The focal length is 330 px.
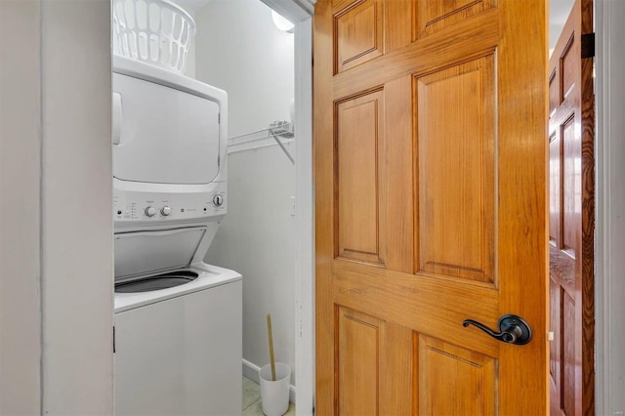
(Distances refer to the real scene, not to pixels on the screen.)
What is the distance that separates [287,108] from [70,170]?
1.62 metres

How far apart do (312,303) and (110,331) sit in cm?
85

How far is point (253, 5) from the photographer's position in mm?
2242

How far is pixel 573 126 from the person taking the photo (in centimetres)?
115

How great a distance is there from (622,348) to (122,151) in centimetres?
186

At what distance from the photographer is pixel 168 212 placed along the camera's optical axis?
166 cm

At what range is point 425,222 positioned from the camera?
97cm

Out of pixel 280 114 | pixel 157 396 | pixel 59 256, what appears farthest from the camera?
pixel 280 114

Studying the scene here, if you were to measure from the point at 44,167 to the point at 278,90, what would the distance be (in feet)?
5.65

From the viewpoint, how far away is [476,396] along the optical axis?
87 centimetres

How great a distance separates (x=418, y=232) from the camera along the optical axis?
988mm

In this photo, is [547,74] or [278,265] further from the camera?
[278,265]

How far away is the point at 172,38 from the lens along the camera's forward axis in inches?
69.9

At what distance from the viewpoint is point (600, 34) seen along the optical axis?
78 centimetres

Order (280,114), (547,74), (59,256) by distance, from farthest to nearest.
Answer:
(280,114)
(547,74)
(59,256)

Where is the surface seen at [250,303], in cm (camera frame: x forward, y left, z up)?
(233, 44, -68)

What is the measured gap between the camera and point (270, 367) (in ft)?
6.79

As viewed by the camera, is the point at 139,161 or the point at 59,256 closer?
the point at 59,256

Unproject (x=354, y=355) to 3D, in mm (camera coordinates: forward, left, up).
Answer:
(1184, -151, -538)

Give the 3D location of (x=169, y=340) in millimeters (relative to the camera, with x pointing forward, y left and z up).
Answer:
(1511, 664, -614)

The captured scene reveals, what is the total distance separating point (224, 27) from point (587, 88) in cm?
238

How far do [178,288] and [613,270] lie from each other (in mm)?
1607

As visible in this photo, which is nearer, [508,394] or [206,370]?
[508,394]
